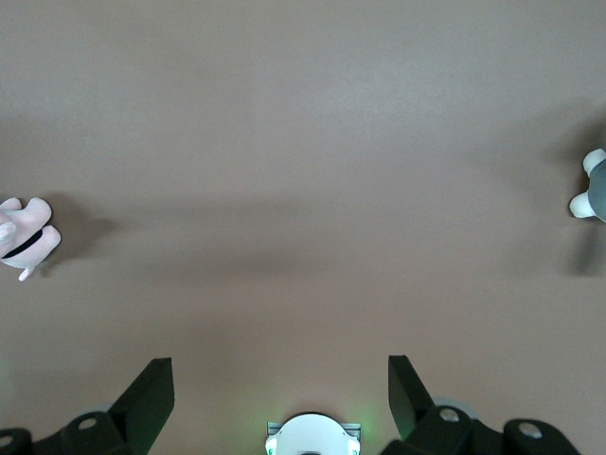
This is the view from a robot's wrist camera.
Going straight from the surface at (285, 354) to the surface at (234, 14) covers 589 millimeters.
Relative to the camera, the surface at (285, 354) is deeper than the surface at (554, 83) by 134 millimeters.
The camera is separated from the surface at (261, 98) by 588 millimeters.
Relative to the camera, the surface at (121, 185) sits at a depth of 633 millimeters.
In this image, the depth of the surface at (280, 391) is roughly 718 millimeters.
